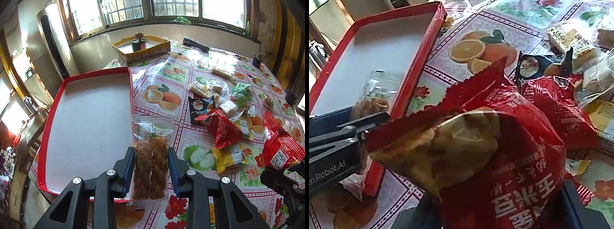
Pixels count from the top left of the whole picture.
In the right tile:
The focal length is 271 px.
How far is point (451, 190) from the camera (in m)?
0.096
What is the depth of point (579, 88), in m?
0.239
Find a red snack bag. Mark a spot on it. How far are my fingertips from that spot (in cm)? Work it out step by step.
Where the fingertips would meet: pixel (501, 193), depth ≈ 12.9 cm
Red snack bag: pixel (498, 175), depth ≈ 9.6 cm
Ahead = object depth − fingertip depth = 9.6 − 12.9 = -3.3 cm
Right of the fingertips ≈ -0.2 cm
Down from the fingertips ≈ -1.6 cm
Total distance = √(ahead² + right² + down²) = √((-3.3)² + (-0.2)² + (-1.6)²) = 3.7 cm
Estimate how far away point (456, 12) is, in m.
0.408
